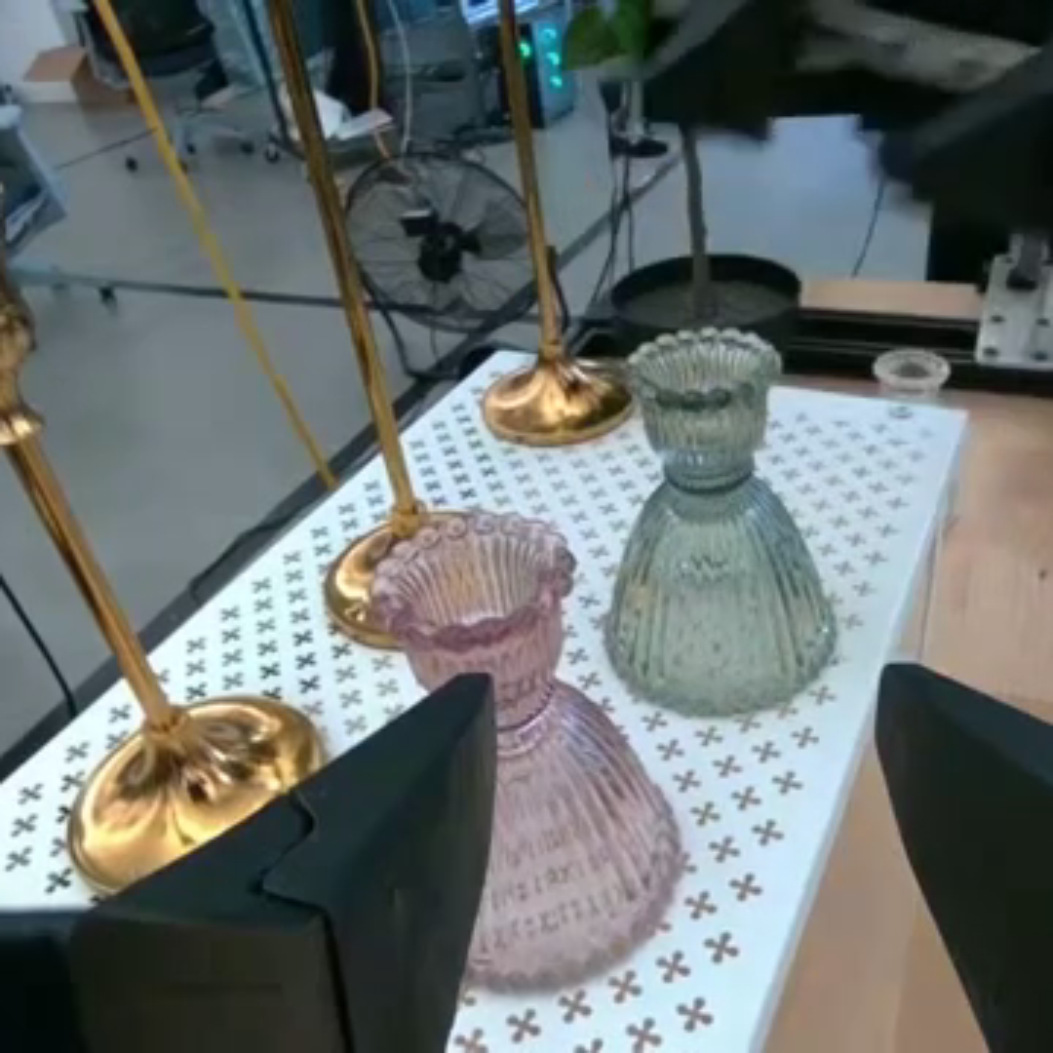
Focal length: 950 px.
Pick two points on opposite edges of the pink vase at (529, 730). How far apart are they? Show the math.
Real size ≈ 10.1 cm
Opposite edges: (475, 517), (592, 973)
Apparent size = √((592 − 475)² + (973 − 517)²) = 471 px
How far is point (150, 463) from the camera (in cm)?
244.0
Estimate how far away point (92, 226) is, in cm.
404.5
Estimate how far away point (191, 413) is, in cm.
264.4
